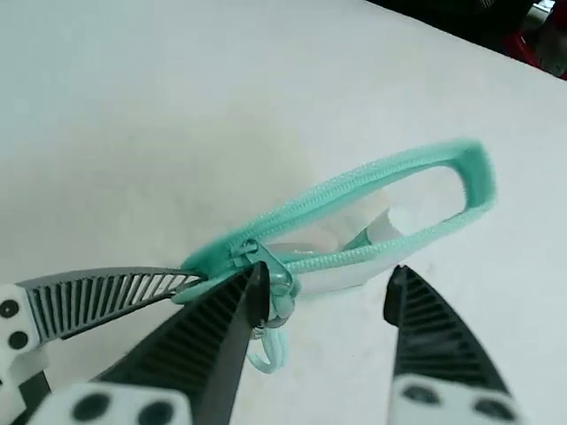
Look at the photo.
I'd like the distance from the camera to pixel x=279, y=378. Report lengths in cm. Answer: 32.5 cm
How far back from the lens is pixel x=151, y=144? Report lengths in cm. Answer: 37.3 cm
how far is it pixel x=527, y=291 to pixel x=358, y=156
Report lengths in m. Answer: 0.191 m
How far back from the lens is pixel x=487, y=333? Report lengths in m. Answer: 0.340 m
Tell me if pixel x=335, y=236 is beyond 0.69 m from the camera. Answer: No
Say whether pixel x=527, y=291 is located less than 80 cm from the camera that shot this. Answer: Yes
